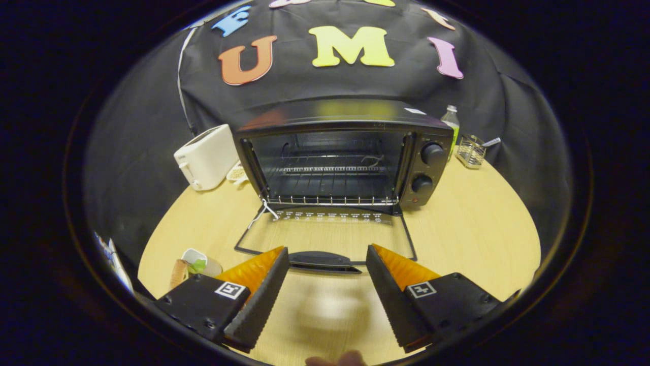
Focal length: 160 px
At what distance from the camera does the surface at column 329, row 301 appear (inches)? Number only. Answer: 6.5
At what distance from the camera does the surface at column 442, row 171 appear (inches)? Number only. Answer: 8.3
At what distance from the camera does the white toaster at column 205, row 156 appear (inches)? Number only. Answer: 13.2
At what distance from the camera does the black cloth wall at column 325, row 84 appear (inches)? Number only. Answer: 21.7
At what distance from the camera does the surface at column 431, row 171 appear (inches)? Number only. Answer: 8.6
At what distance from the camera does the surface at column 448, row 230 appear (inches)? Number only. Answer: 9.3
